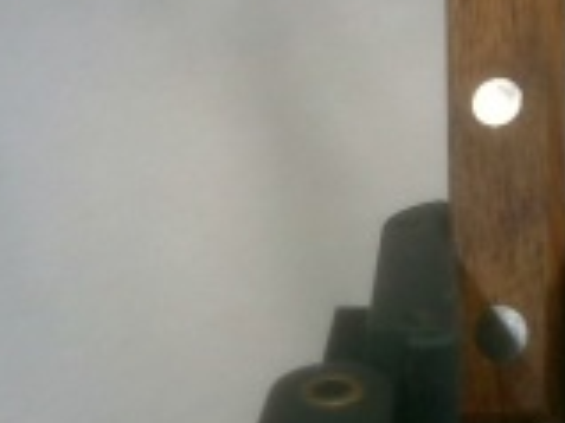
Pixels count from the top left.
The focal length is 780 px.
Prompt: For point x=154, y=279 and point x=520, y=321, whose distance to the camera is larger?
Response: point x=154, y=279

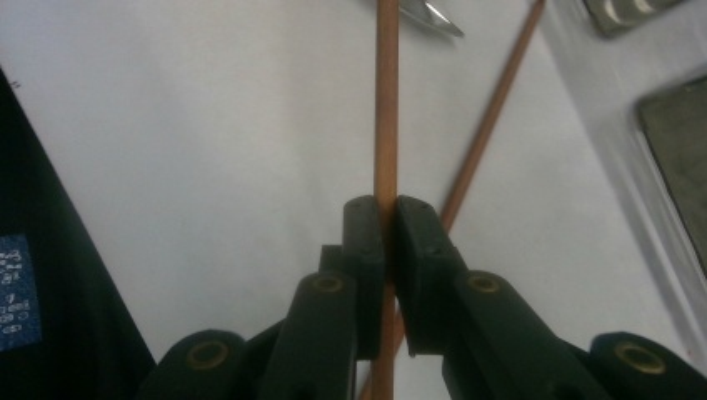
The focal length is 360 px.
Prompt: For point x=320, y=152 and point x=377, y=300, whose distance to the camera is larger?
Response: point x=320, y=152

